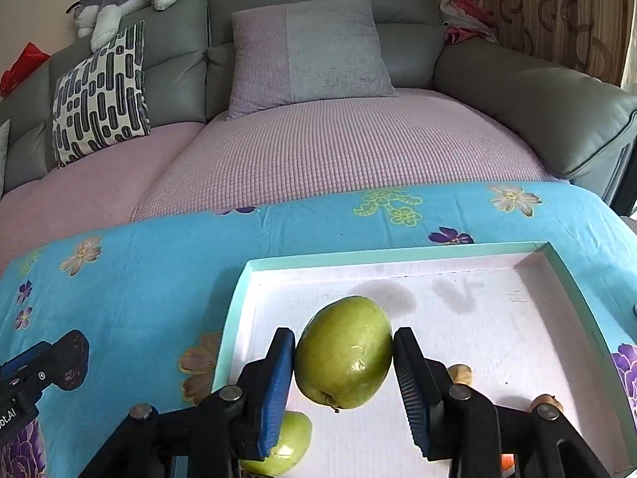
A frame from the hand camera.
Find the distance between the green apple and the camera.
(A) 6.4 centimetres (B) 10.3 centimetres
(B) 10.3 centimetres
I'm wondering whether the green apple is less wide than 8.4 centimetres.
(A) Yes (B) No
(A) Yes
